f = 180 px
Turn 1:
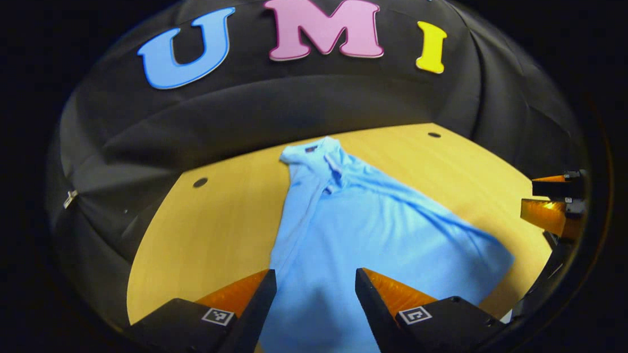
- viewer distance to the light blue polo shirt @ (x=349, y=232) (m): 0.27
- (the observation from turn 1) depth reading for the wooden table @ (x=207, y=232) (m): 0.30
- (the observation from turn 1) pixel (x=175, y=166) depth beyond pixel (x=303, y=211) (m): 0.22
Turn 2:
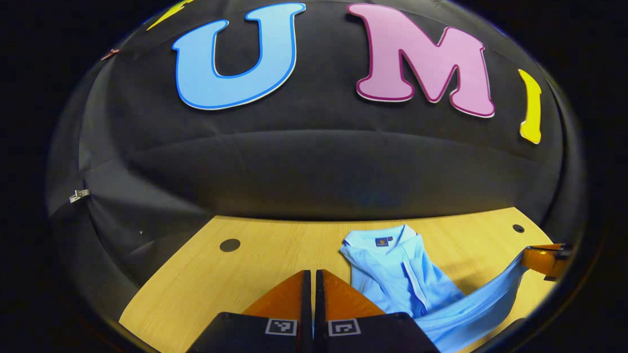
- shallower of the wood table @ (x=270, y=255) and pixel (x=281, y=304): pixel (x=281, y=304)
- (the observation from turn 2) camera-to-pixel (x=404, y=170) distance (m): 0.35
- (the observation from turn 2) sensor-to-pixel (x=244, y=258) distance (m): 0.34
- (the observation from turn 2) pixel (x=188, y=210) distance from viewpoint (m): 0.46
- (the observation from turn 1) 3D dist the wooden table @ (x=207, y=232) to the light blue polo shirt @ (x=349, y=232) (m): 0.27
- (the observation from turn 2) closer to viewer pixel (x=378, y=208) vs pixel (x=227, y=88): pixel (x=227, y=88)
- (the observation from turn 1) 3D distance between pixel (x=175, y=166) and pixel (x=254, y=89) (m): 0.43
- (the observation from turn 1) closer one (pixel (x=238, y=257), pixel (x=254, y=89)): pixel (x=238, y=257)
